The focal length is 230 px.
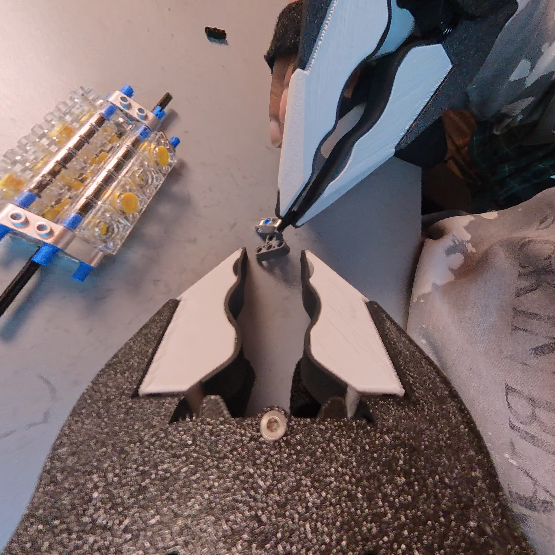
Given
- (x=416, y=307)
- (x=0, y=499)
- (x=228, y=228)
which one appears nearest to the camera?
(x=0, y=499)

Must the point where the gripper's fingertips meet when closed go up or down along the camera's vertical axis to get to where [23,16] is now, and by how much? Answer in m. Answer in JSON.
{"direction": "up", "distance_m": 0.124}

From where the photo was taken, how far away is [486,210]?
1.56 m

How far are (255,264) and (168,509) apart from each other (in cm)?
12.8

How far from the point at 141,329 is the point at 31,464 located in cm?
7.8

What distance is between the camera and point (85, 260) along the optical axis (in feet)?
0.34

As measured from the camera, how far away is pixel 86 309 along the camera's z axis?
0.367 feet

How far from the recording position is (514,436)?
0.14 meters

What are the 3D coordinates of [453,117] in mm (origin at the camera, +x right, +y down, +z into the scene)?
(1543, -1399, 2039)

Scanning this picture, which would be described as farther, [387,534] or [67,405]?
[67,405]

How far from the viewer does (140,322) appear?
0.397 ft

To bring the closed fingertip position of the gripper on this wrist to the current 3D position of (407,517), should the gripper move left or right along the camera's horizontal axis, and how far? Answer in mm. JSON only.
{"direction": "right", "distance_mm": 22}

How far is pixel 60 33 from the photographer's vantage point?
13.0 cm

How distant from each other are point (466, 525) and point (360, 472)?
0.68 inches

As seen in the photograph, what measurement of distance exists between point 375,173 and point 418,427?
246 mm

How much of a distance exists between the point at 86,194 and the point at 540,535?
288 mm

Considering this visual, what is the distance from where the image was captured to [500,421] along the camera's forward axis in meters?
0.15

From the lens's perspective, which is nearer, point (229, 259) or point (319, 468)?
point (319, 468)

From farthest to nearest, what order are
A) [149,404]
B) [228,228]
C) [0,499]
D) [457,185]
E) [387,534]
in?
[457,185], [228,228], [0,499], [149,404], [387,534]

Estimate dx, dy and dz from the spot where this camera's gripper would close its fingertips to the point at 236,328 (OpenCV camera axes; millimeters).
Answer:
(-14, 33, -70)

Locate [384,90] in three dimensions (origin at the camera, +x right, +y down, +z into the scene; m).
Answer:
(0.050, -0.088, 0.109)

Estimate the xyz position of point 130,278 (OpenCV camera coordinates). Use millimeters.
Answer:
(-78, 1, 123)

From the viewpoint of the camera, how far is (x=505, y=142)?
47.12 inches

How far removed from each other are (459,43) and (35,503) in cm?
20.6

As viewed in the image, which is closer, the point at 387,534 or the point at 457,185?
the point at 387,534

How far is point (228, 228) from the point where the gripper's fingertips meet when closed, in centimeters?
3.7

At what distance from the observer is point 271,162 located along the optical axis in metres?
0.18
